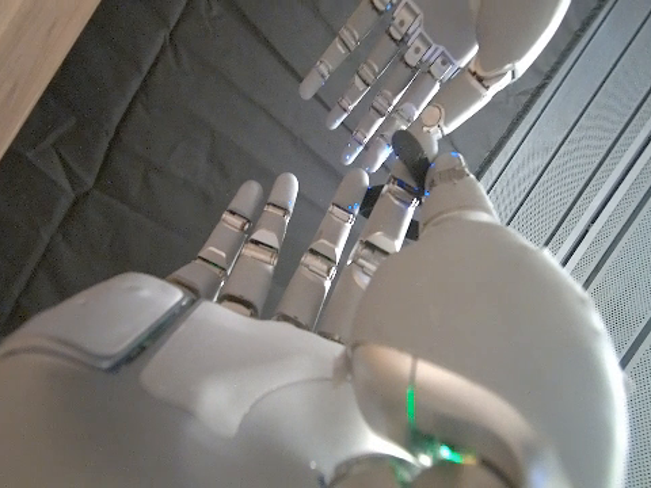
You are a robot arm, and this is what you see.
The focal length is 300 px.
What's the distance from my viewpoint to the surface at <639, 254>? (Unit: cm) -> 114.9
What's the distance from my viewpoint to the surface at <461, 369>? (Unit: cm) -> 4.9
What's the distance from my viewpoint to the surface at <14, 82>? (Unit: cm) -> 33.4
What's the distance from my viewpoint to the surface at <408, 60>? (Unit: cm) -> 24.1
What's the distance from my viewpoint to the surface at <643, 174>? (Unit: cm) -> 123.0
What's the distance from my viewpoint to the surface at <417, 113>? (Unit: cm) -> 24.1
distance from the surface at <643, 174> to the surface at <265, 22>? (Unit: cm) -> 148.1
